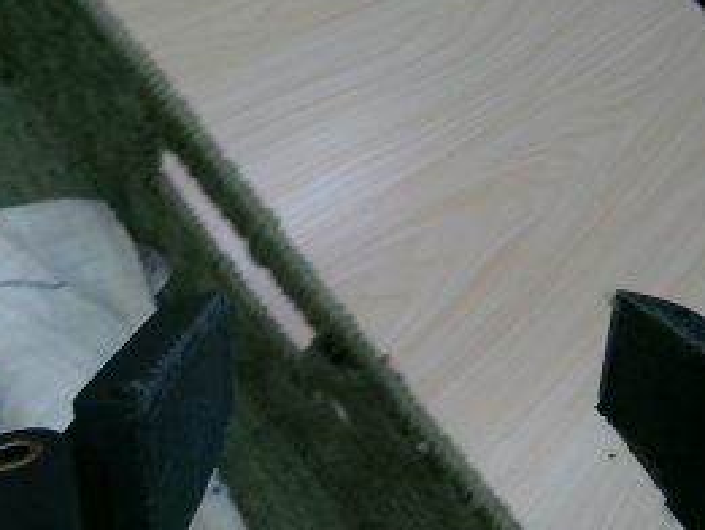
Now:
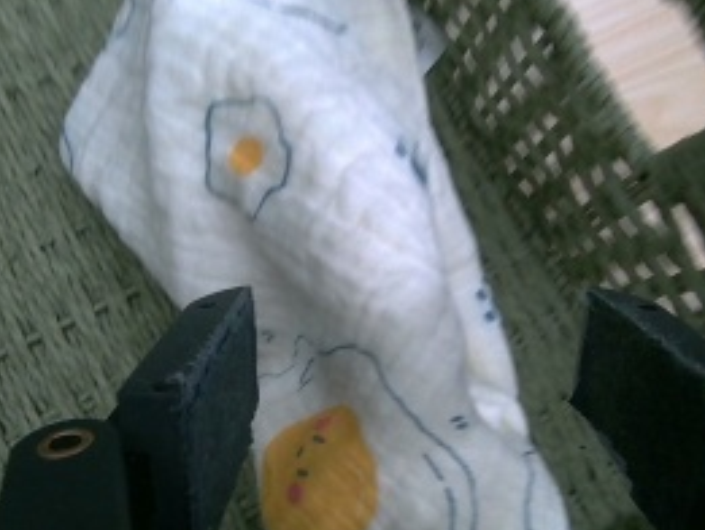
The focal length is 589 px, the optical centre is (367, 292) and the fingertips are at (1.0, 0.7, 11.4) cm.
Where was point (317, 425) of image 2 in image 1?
out of view
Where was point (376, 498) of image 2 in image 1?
out of view
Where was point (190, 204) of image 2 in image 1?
out of view
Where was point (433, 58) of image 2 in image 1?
[164, 276]
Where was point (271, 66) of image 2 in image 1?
out of view
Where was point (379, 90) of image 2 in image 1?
[88, 334]
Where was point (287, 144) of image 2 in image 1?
out of view
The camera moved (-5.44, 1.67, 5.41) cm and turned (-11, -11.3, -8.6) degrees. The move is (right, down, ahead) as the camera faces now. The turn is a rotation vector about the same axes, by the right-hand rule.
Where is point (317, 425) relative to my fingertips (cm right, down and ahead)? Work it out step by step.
In image 1: out of view, so can't triangulate
Depth: about 14.2 cm
Right of the camera = (x - centre x) * depth / focal length = (317 - 367) * 14.2 / 589 = -1.2 cm
Down from the camera = (y - centre y) * depth / focal length = (425 - 292) * 14.2 / 589 = 3.2 cm
Offset = (right, down, depth) - fingertips = (-1.2, 3.2, 14.2) - (1.0, 0.7, 11.4) = (-2.2, 2.5, 2.8) cm
Between the fingers? no
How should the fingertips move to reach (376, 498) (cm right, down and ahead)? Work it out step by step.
In image 1: out of view, so can't triangulate
Depth: about 13.2 cm
Right of the camera = (x - centre x) * depth / focal length = (376 - 367) * 13.2 / 589 = 0.2 cm
Down from the camera = (y - centre y) * depth / focal length = (498 - 292) * 13.2 / 589 = 4.6 cm
Offset = (right, down, depth) - fingertips = (0.2, 4.6, 13.2) - (1.0, 0.7, 11.4) = (-0.8, 3.9, 1.8) cm
Between the fingers? no
